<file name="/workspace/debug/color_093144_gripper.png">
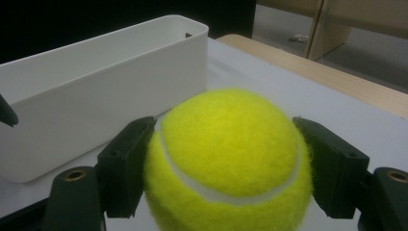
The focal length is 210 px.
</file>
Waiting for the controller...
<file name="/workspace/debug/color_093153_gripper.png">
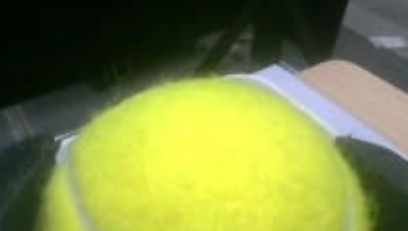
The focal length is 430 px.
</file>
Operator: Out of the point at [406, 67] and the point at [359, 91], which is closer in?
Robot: point at [359, 91]
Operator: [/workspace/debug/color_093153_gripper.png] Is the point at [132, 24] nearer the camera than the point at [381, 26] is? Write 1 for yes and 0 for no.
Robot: 1
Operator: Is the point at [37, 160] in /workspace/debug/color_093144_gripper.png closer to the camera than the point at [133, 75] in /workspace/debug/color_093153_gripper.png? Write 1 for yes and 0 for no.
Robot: 1
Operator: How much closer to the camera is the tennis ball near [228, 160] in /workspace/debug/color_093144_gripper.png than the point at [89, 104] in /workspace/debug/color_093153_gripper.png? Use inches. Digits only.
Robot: 52.8
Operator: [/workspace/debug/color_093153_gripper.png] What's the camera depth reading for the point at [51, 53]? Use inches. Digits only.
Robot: 46.6
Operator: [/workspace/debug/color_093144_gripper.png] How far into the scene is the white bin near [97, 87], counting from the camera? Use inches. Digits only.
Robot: 8.3
